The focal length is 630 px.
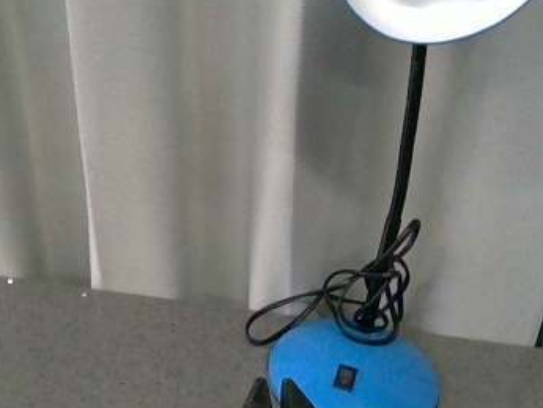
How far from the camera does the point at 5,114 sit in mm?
552

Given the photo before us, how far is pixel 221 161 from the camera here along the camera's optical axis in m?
0.575

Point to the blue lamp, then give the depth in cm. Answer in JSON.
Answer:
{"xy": [356, 385], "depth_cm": 47.8}

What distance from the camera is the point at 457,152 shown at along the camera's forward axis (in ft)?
1.665

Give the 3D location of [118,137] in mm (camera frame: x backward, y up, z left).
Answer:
(-522, 55, 129)

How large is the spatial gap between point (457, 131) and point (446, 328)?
192mm

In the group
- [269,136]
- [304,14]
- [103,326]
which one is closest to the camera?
[304,14]

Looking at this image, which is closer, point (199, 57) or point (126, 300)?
point (199, 57)

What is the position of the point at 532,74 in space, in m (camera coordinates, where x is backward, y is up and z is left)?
(-0.471, 0.090, -0.183)

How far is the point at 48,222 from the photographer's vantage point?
619 millimetres

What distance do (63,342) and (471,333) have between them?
0.368 meters

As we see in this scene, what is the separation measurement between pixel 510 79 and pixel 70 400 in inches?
15.99

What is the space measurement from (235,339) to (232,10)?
0.277 m

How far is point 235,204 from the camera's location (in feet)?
1.937

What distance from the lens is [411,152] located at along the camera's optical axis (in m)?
0.467

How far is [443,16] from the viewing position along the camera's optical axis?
1.163ft

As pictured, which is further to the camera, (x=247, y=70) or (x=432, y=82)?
(x=247, y=70)

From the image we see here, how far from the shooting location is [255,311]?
1.949 ft
